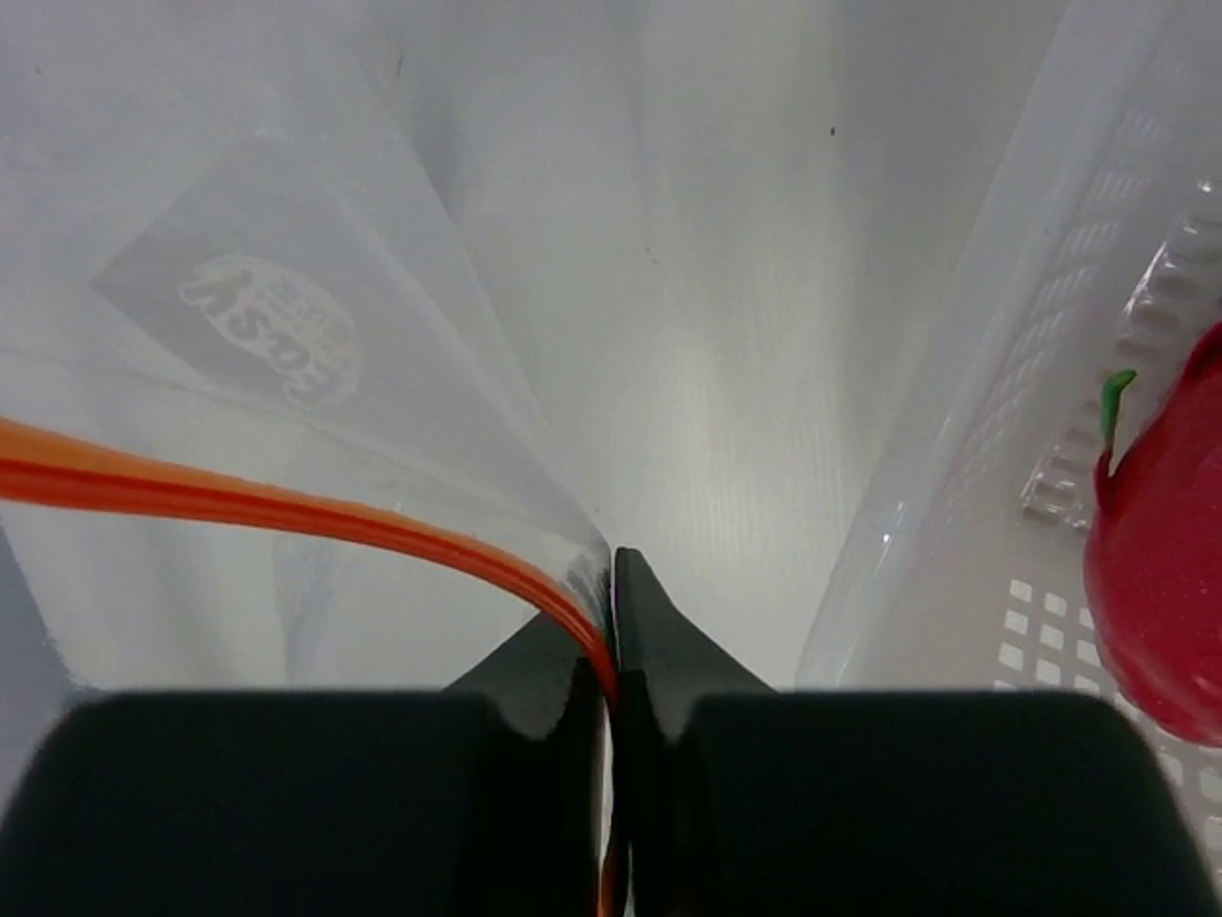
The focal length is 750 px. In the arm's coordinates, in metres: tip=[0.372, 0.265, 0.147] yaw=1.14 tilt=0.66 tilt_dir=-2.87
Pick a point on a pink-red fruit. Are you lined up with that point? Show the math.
Pink-red fruit: at (1169, 574)
Where the gripper would land if it went straight down: (786, 393)
Gap right in the image ≈ 0.103 m
Gap up in the image ≈ -0.007 m
Image right, in the arm's axes = (cos(yaw), sin(yaw)) = (cos(1.14), sin(1.14)) = (0.418, 0.909)
Image up, in the arm's axes = (-sin(yaw), cos(yaw)) = (-0.909, 0.418)
Move = gap right × image right + gap up × image up = 0.103 × (0.418, 0.909) + (-0.007) × (-0.909, 0.418) = (0.049, 0.091) m
Target = tip + move = (0.372, 0.265) + (0.049, 0.091) = (0.421, 0.356) m
Length of the move = √(0.049² + 0.091²) = 0.103 m
Lined up (within 0.02 m)? 0.103 ≥ 0.02, so no
